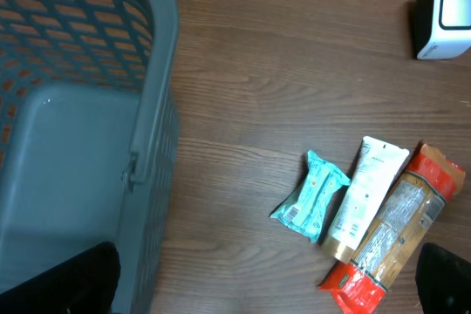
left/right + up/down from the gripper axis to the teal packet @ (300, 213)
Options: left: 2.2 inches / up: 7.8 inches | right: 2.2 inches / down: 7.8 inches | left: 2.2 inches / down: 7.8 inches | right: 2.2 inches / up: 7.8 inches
right: 2.2 inches / down: 7.8 inches
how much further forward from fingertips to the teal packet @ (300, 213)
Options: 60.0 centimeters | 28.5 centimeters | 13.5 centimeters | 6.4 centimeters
28.5 centimeters
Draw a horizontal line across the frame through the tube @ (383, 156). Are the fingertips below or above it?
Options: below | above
below
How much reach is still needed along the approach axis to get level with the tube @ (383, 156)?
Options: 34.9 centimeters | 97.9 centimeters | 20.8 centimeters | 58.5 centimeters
34.9 centimeters
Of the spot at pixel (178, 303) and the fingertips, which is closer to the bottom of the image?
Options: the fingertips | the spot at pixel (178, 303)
the spot at pixel (178, 303)
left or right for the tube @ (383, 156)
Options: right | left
right
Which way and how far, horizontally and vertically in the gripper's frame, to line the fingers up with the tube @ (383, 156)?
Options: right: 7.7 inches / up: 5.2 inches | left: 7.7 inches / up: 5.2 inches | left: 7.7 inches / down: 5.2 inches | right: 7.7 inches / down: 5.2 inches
right: 7.7 inches / down: 5.2 inches
